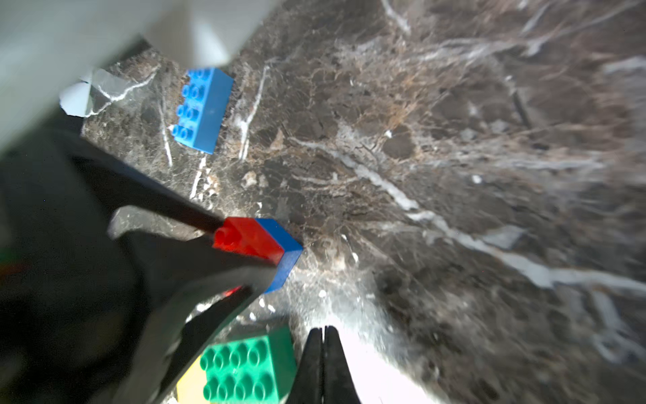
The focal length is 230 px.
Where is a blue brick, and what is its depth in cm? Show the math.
Position in the image: (200, 112)
Opposite edges: (184, 103), (223, 114)
Size in pixels = √((223 − 184)² + (114 − 103)²) = 41 px
Actual size ≈ 3.5 cm
Distance from the camera = focal length × actual size / size in pixels = 230 × 3.5 / 41 = 19.6 cm
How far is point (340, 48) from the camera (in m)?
0.143
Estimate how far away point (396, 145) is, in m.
0.120
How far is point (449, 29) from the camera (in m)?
0.111
